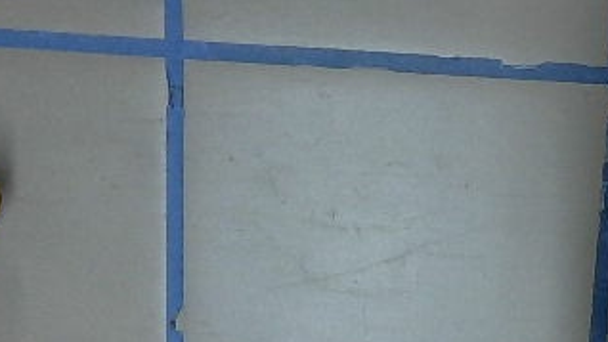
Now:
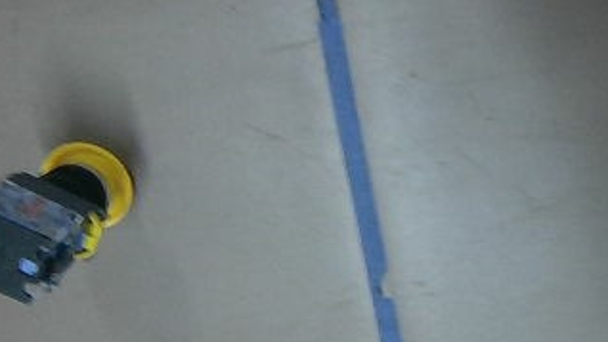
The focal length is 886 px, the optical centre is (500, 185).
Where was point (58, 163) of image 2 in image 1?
out of view
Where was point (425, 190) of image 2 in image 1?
[225, 249]
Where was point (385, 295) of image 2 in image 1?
[176, 328]
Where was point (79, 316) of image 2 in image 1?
out of view
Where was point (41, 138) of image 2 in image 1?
out of view
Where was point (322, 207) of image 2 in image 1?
[142, 247]
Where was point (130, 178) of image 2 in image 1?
out of view
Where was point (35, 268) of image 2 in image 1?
out of view
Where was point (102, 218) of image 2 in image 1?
out of view
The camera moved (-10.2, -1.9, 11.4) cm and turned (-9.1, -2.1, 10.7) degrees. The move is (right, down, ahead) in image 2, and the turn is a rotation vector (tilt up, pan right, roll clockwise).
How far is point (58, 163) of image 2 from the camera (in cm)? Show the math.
Same point in image 1: out of view, so can't triangulate
Depth by eye ≈ 38.1 cm
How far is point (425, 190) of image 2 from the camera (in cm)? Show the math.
Same point in image 1: (225, 249)
Lens distortion: small
Without the rotation = (225, 249) rotated by (9.1, 2.1, -10.7) degrees = (264, 155)
Shift in x = 264 - 425 = -161 px
Pixels from centre = 264 - 500 = -236 px
Depth = (focal length · move right - pixels from centre · move ahead) / shift = (886 · (-10.2) - (-236) · 11.4) / (-161) = (-9037.2 - (-2690.4)) / (-161) = -6346.8 / (-161) = 39.4 cm
